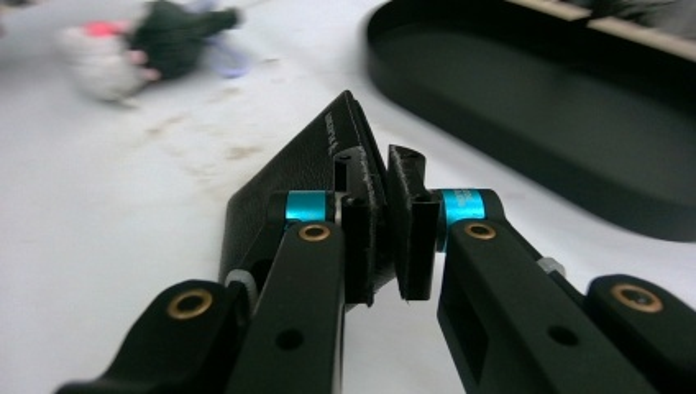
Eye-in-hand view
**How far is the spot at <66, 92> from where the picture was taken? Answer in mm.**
Estimated at 298 mm.

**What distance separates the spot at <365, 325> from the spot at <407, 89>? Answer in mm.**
Roughly 163 mm.

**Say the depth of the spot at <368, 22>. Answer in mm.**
I'd say 298 mm.

